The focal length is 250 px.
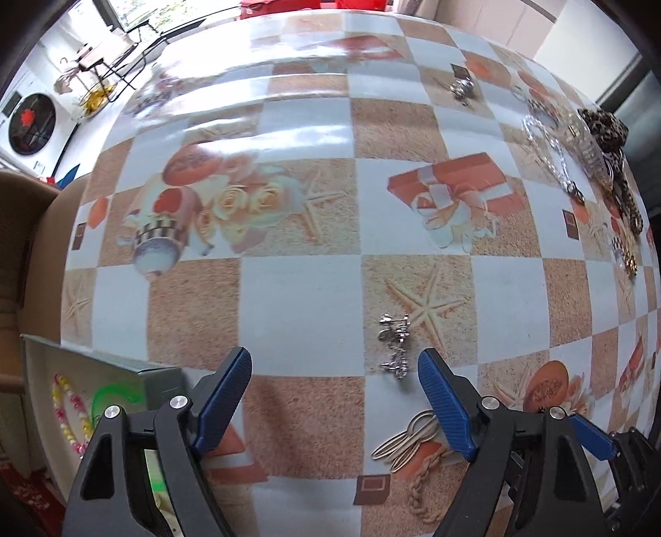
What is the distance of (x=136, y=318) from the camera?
0.129 metres

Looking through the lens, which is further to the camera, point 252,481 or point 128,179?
point 128,179

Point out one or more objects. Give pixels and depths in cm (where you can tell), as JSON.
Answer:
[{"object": "grey tray", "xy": [37, 359]}, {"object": "braided tan bracelet", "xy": [419, 482]}, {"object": "gold hair clip", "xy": [407, 440], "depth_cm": 11.7}, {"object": "silver earrings", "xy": [394, 346], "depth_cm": 12.7}, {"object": "green bangle", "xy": [109, 393]}, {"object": "checked tablecloth", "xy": [298, 305], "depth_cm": 13.1}]

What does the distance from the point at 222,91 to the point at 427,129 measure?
174mm

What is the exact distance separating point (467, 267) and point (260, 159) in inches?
5.67

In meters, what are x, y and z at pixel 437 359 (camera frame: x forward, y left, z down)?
(0.096, -0.043, 0.032)

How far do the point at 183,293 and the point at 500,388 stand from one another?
0.199 metres

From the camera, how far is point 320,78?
6.32 inches

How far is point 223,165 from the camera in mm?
146

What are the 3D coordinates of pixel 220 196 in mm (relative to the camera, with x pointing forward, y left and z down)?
(142, 71, -54)

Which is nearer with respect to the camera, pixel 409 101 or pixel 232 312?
pixel 232 312

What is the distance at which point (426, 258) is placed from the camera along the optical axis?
0.444ft

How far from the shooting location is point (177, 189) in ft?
0.472

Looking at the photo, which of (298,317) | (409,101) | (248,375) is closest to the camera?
(248,375)

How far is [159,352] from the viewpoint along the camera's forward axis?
125 millimetres

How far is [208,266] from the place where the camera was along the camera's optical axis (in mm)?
135

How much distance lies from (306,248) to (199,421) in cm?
10.0

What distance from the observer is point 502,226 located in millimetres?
139
